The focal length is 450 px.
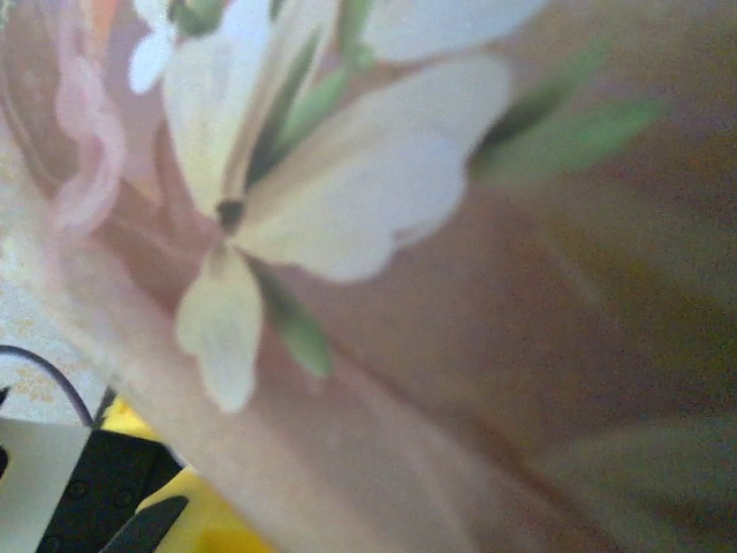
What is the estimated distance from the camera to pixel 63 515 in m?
0.148

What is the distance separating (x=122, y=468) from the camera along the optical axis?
15.6 cm

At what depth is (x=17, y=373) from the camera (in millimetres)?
536

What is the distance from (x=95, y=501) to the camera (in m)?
0.151

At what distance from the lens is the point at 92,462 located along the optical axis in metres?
0.155

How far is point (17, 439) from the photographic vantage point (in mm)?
152

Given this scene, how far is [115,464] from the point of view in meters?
0.156

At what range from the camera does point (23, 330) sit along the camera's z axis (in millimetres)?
537

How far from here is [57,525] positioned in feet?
0.483
